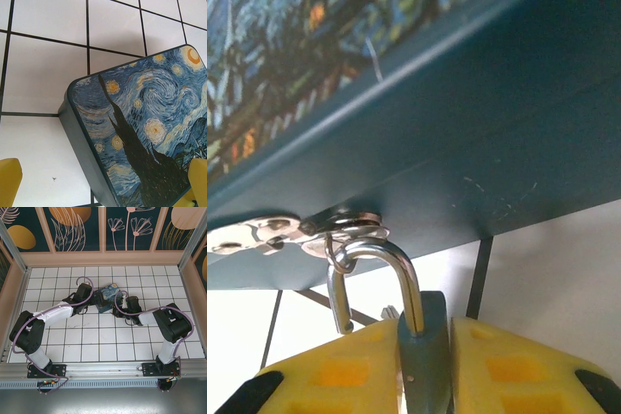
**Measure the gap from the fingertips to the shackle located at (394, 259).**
approx. 33mm

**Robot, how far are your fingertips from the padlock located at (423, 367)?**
approx. 16mm

